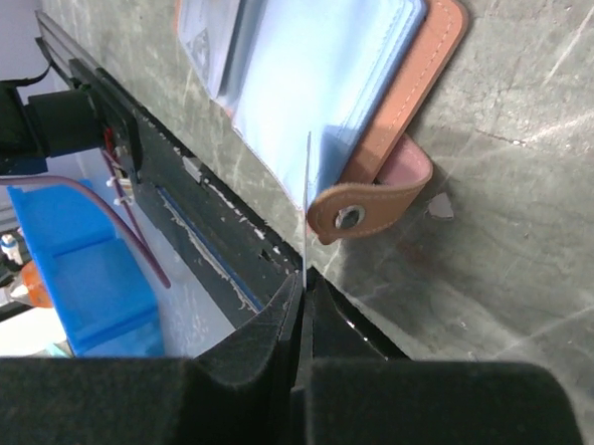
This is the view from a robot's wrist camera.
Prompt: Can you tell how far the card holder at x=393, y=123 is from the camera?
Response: About 13.7 centimeters.

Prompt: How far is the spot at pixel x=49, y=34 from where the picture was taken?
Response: About 61.7 centimeters.

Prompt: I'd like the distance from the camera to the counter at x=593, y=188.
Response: About 9.8 centimeters.

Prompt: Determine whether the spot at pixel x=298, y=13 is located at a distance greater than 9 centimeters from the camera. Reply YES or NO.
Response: YES.

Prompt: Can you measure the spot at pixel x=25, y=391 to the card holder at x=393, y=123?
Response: About 12.4 centimeters.

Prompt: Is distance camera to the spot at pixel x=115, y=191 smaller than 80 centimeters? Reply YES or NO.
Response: YES.

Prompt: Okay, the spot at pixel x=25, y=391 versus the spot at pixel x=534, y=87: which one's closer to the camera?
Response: The spot at pixel x=25, y=391.

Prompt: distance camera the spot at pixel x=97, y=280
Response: About 61.2 centimeters.

